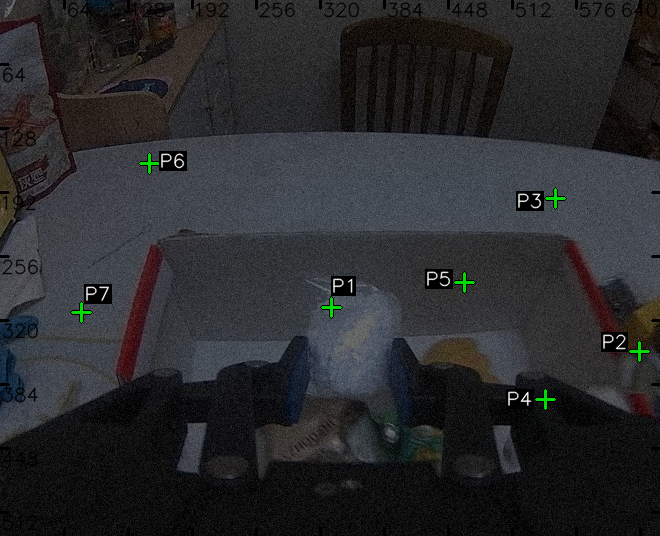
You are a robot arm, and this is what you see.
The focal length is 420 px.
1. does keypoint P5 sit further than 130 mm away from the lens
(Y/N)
Y.
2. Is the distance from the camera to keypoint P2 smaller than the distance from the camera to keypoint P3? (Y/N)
Y.
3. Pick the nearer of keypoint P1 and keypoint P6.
Keypoint P1.
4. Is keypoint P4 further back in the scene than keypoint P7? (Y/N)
N.
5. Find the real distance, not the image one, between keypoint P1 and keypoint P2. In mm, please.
301 mm.
